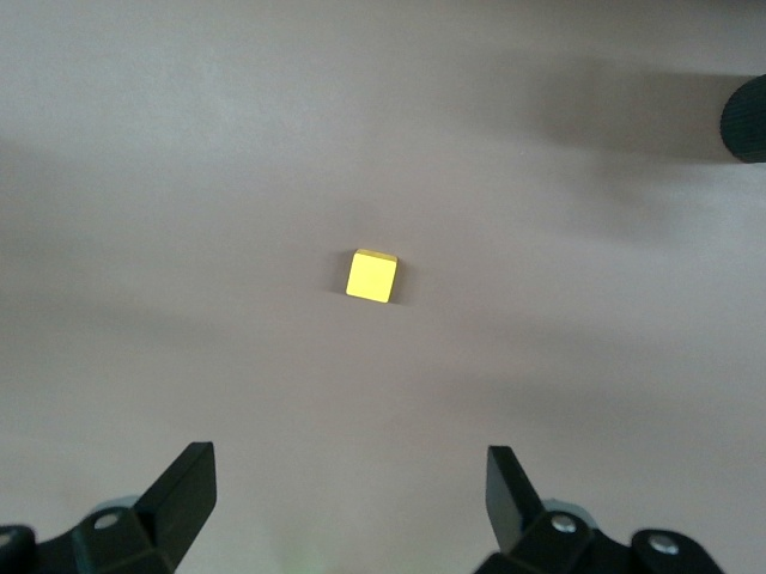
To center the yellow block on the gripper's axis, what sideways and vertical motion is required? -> 0.1 cm right and 3.9 cm up, roughly.
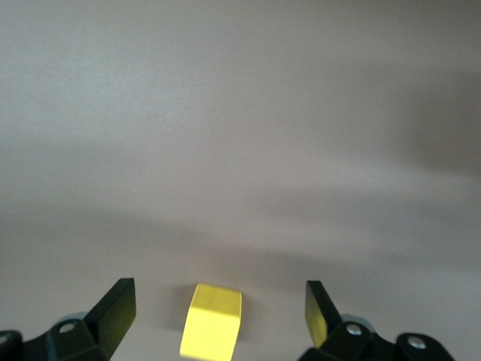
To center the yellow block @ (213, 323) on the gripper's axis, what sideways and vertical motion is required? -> 1.5 cm left and 8.2 cm down, roughly.
